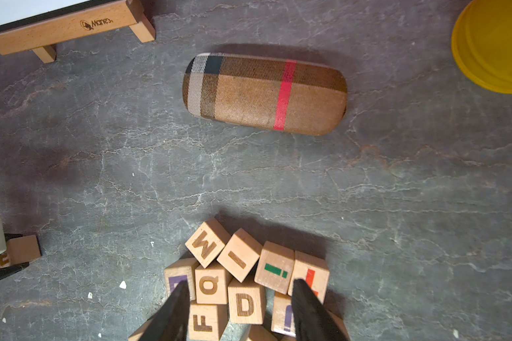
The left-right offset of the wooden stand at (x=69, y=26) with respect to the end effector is nineteen centimetres to the left.
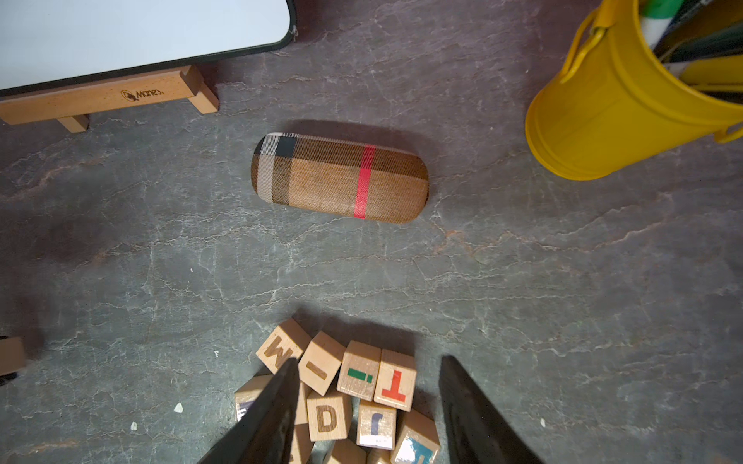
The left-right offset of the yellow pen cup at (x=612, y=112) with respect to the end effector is fifteen centimetres to the right.
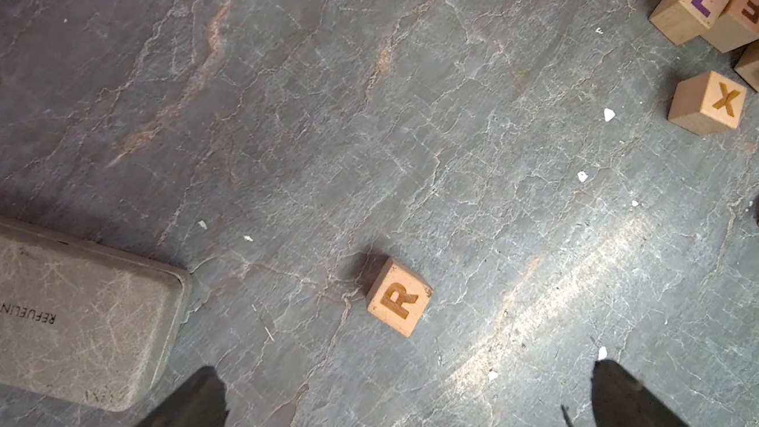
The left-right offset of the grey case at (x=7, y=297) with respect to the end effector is twenty-one centimetres to the left.
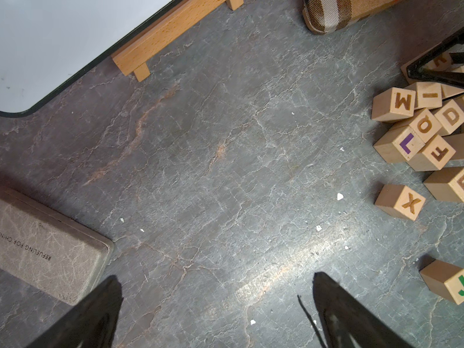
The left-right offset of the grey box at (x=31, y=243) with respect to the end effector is twenty-one centimetres to the left.
